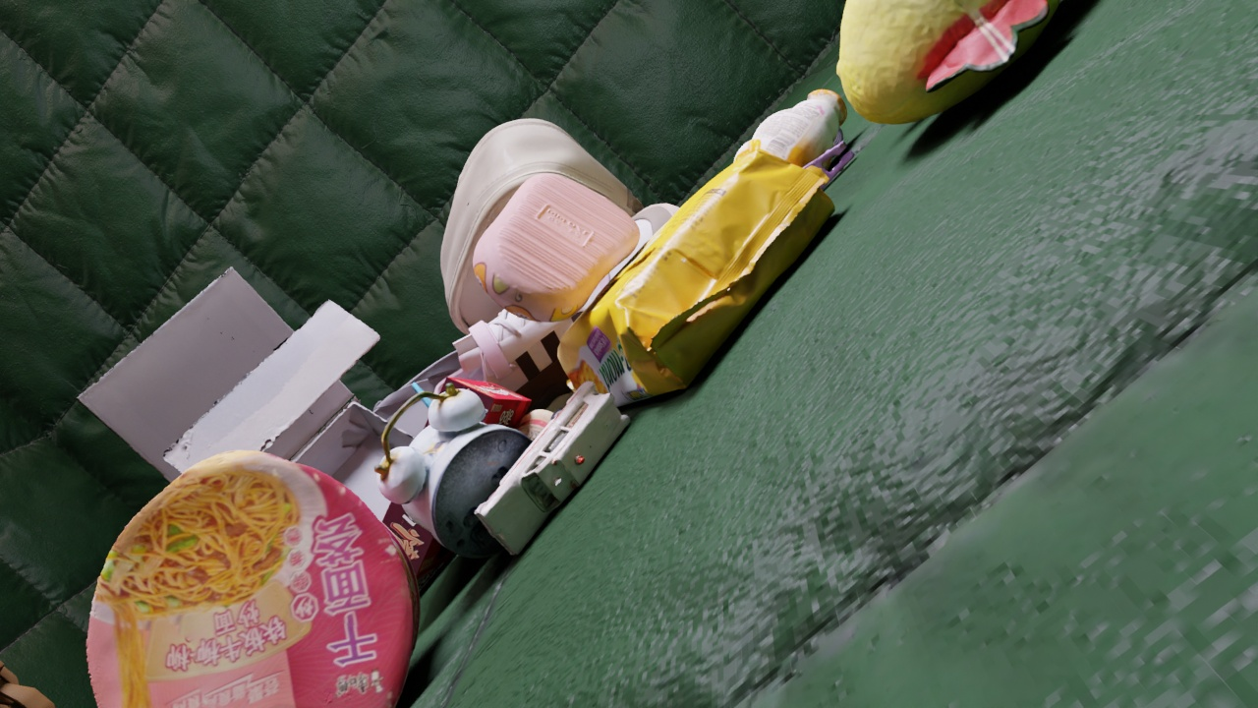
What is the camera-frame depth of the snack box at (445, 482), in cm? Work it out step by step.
Edges: (381, 442), (501, 545)
Physical size across the view ≈ 11.8 cm
Size in the image = √((501 − 381)² + (545 − 442)²) = 158 px
Focal length ≈ 900 px
Depth = focal length × physical size / size in the image = 900 × 11.8 / 158 = 67.2 cm
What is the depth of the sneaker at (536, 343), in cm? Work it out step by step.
Edges: (652, 204), (534, 405)
Physical size across the view ≈ 20.7 cm
Size in the image = √((652 − 534)² + (405 − 204)²) = 233 px
Depth = focal length × physical size / size in the image = 900 × 20.7 / 233 = 80.0 cm
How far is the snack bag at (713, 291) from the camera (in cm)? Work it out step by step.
Edges: (812, 167), (602, 392)
Physical size across the view ≈ 20.6 cm
Size in the image = √((812 − 602)² + (392 − 167)²) = 308 px
Depth = focal length × physical size / size in the image = 900 × 20.6 / 308 = 60.2 cm
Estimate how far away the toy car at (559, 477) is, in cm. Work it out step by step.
Edges: (611, 396), (493, 537)
Physical size across the view ≈ 11.1 cm
Size in the image = √((611 − 493)² + (537 − 396)²) = 184 px
Depth = focal length × physical size / size in the image = 900 × 11.1 / 184 = 54.3 cm
